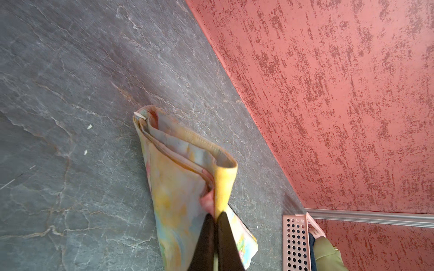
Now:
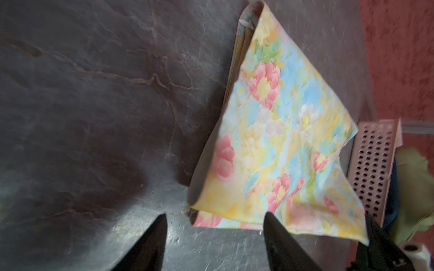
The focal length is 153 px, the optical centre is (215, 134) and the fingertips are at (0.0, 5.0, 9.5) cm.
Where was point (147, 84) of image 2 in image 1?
[40, 236]
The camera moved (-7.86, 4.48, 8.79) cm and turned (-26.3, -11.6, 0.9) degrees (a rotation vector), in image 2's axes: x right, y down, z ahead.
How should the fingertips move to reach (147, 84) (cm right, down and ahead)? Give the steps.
In image 1: (40, 236)
Lens distortion: small, but non-square pixels can throw off triangulation
Depth ≈ 10.6 cm
Right of the camera ≈ -4.7 cm
Down from the camera ≈ -3.3 cm
Offset = (right, down, depth) − fingertips = (-4.7, -3.3, 10.6) − (0.0, 5.0, 9.5) = (-4.7, -8.3, 1.1) cm
Between the fingers? no
